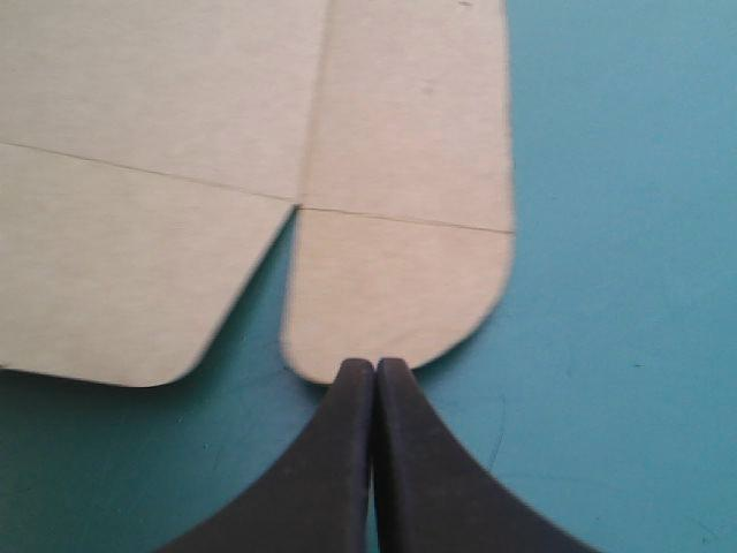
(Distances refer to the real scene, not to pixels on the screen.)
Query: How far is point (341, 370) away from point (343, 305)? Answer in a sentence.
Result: The vector from point (341, 370) to point (343, 305) has a length of 12.6 cm.
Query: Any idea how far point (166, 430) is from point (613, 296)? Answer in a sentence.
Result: The distance of point (166, 430) from point (613, 296) is about 19.0 cm.
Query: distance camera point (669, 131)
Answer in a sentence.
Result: Relative to the camera, point (669, 131) sits at a depth of 28.8 cm.
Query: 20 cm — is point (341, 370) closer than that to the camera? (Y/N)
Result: Y
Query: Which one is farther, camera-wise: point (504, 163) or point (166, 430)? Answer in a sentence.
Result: Looking at point (504, 163) and point (166, 430), the one further back is point (504, 163).
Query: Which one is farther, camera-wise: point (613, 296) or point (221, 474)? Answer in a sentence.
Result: Between point (221, 474) and point (613, 296), the one that lies farther from the camera is point (613, 296).
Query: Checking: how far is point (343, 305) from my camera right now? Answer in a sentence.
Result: Seen from the camera, point (343, 305) lies at a depth of 23.6 cm.
